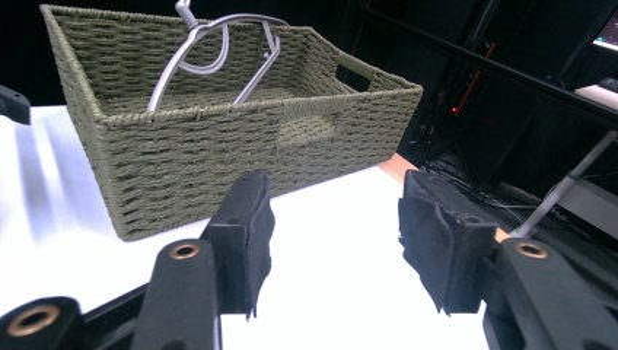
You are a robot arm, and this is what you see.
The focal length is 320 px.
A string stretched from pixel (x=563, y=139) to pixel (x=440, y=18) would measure 808 millimetres.
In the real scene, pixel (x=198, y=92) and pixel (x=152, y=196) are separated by 294 millimetres, point to point.
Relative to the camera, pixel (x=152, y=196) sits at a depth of 265 millimetres.
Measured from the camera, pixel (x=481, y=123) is 1727 millimetres away.
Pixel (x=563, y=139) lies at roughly 1434 millimetres from the camera.
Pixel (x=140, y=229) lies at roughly 280 millimetres from the camera.
